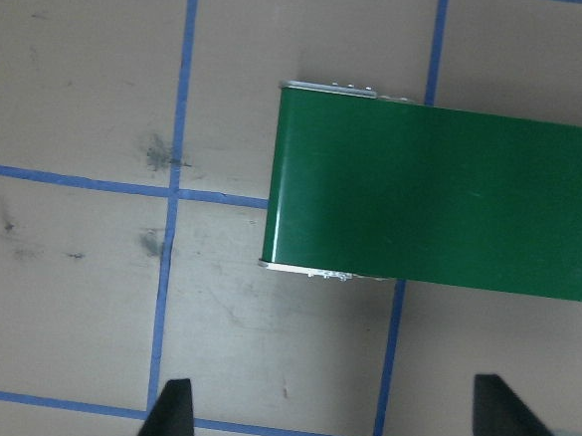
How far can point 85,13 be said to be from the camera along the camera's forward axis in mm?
453

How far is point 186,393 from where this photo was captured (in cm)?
13.7

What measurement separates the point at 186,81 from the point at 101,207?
0.154 metres

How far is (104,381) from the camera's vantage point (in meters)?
0.488

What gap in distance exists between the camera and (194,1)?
45.0 cm

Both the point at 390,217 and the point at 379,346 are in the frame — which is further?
the point at 379,346

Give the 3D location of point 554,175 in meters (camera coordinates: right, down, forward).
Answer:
(0.226, -0.036, 0.391)

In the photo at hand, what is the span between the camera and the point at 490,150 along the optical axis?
390mm

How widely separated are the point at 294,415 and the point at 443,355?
168 millimetres

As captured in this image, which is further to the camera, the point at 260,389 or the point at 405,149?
the point at 260,389

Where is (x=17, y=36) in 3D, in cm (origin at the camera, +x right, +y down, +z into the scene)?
(-27.1, -18.0, 45.6)

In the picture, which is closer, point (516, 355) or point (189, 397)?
point (189, 397)

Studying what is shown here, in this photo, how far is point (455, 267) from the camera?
15.66 inches

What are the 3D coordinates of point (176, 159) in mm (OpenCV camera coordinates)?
(-115, -59, 465)

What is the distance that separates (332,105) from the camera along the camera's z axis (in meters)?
0.390

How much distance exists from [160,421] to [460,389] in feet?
1.446

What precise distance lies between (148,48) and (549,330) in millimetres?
500

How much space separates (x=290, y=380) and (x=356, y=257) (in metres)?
0.172

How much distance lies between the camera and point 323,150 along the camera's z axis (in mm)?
393

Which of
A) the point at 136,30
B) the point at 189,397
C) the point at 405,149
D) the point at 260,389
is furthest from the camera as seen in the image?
the point at 260,389

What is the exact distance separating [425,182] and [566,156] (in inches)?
4.82

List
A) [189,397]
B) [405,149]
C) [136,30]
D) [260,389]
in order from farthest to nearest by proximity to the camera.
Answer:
[260,389], [136,30], [405,149], [189,397]

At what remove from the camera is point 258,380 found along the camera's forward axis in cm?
48.5
